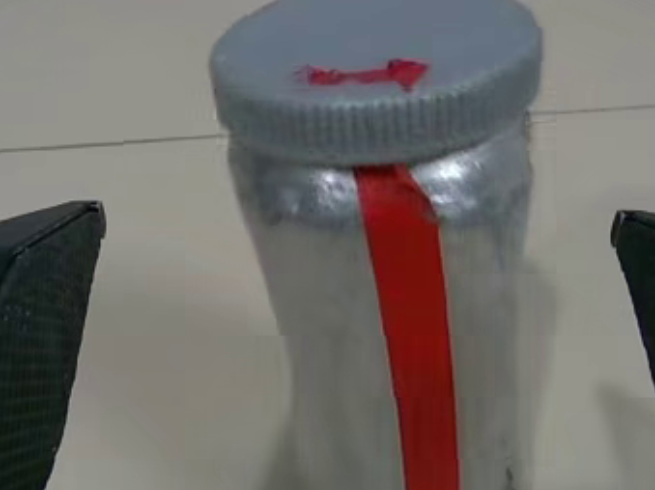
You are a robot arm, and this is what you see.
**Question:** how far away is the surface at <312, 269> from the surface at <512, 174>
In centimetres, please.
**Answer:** Approximately 3.2 cm.

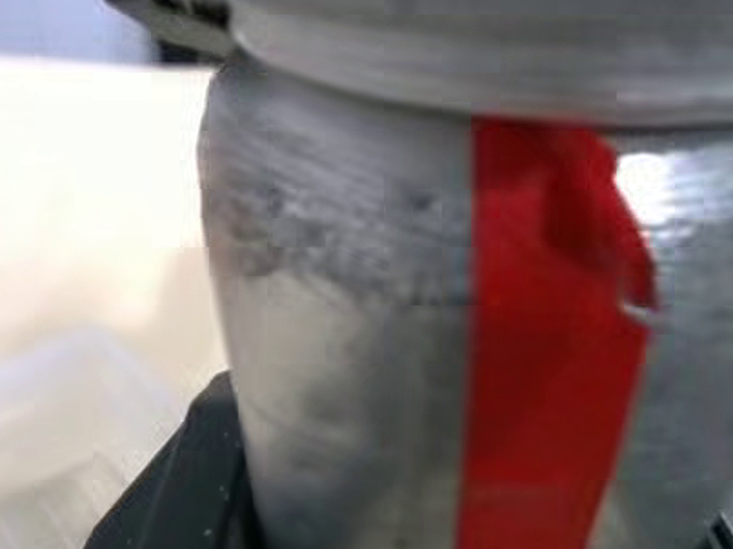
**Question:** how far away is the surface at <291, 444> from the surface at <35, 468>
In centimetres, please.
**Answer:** Approximately 23.9 cm.

